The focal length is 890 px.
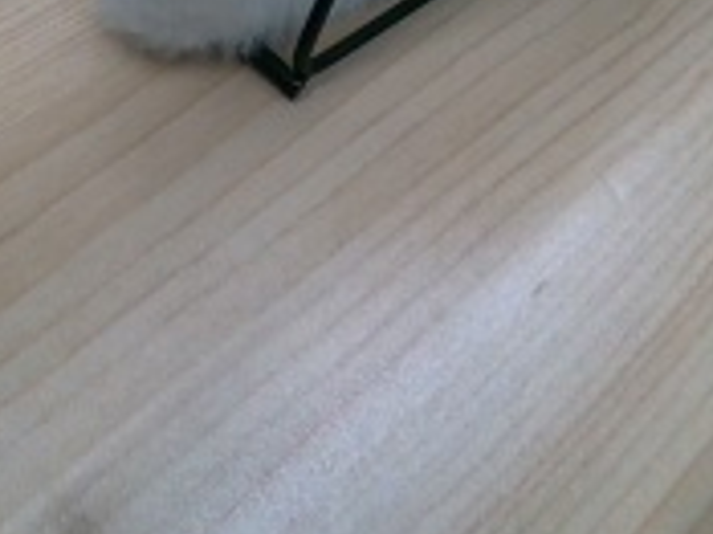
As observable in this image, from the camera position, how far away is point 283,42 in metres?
0.175

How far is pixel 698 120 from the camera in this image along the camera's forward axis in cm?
18.0

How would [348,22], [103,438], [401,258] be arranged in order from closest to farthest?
[103,438] → [401,258] → [348,22]

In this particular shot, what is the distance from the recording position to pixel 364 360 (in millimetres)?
150

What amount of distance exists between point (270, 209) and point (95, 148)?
0.120ft

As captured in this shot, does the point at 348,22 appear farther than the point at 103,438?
Yes

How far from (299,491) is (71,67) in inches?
3.82

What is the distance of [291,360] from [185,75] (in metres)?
0.065

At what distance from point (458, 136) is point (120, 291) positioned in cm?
7.1

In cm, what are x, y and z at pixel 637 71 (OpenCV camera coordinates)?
(5.6, -4.0, 18.5)

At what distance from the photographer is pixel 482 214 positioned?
16.5cm

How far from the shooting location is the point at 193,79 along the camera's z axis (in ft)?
0.575

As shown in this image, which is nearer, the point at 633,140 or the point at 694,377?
the point at 694,377

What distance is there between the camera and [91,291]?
0.496 feet

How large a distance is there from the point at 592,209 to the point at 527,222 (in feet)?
0.041

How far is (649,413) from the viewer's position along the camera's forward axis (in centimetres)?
15.0

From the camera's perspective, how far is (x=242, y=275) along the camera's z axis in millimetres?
155

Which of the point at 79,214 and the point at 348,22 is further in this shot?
the point at 348,22

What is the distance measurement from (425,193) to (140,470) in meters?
0.071

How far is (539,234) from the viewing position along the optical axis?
164 mm

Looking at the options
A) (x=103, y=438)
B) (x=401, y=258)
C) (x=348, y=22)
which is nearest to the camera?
(x=103, y=438)

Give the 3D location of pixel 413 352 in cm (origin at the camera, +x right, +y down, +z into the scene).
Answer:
(0.9, 1.4, 15.1)

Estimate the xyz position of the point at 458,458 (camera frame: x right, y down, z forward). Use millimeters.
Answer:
(15, 30, 143)
